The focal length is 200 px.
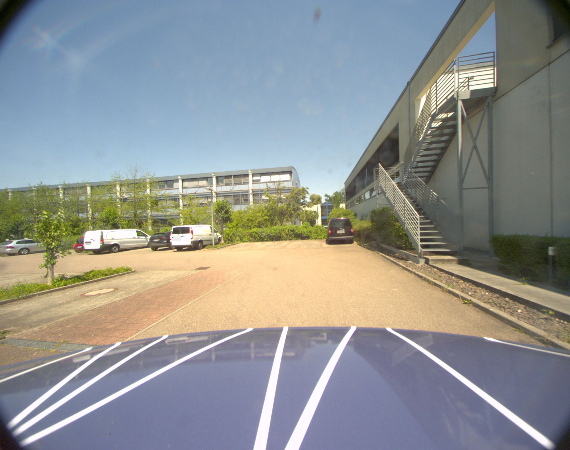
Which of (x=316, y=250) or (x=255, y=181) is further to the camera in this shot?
(x=255, y=181)

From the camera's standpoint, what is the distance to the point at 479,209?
22.1 ft

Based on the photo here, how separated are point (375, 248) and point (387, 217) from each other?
100 inches

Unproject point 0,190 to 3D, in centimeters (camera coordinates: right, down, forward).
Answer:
(-4555, -585, 3197)

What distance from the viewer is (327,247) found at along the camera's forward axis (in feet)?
44.1

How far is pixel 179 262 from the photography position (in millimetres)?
10651

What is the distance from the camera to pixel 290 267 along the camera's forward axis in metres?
8.22

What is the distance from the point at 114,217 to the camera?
18535mm

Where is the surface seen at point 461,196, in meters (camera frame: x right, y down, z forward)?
(6.64, -1.16, 7.60)

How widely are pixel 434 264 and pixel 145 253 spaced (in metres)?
17.8

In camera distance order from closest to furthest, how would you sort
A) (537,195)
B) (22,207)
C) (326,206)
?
(537,195) < (22,207) < (326,206)

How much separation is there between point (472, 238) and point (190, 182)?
114ft

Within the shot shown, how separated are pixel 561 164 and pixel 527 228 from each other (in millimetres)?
1632

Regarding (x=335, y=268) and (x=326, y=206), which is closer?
(x=335, y=268)

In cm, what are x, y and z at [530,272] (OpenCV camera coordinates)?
(491, 91, 401)

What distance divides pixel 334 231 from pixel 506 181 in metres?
8.45

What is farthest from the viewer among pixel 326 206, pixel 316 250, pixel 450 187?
pixel 326 206

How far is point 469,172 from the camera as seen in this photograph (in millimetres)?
6082

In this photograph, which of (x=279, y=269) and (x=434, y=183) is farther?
(x=434, y=183)

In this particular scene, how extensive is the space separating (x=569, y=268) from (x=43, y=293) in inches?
464

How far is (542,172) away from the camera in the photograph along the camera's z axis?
4815 mm

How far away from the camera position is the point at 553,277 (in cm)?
363

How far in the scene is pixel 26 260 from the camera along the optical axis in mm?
14904
